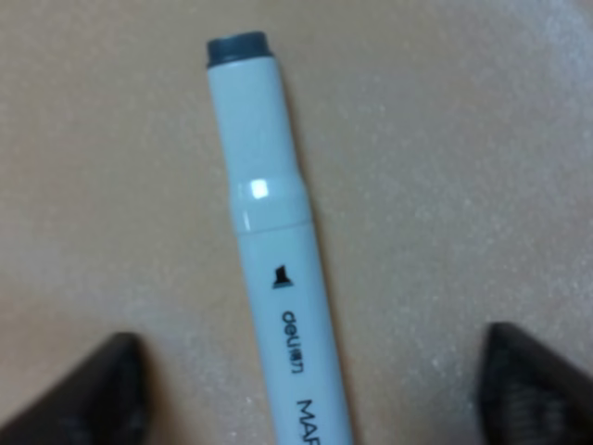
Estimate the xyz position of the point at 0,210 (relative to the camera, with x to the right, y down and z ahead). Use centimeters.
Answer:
(-6.0, -0.2, 11.4)

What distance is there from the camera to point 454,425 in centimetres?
12.3

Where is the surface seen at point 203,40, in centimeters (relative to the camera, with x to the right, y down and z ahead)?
(-1.9, -3.6, 11.1)

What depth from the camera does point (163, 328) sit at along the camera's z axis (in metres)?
0.12

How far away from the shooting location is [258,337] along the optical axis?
4.27 inches

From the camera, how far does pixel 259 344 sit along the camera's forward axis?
109 millimetres

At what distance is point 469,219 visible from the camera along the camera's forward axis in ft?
0.39

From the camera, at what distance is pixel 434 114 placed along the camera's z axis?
114 millimetres

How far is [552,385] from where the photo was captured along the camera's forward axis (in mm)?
92

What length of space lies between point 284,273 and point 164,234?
28mm

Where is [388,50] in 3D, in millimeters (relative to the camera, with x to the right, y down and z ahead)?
(18, -34, 112)

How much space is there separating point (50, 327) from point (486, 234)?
0.303ft

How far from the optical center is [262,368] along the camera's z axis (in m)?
0.11

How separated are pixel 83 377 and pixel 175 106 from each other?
53mm

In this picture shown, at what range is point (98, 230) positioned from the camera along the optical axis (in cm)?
11.5

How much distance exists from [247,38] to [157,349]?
6.5 cm

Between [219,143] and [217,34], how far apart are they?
0.02 meters

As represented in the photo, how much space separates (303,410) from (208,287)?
31mm
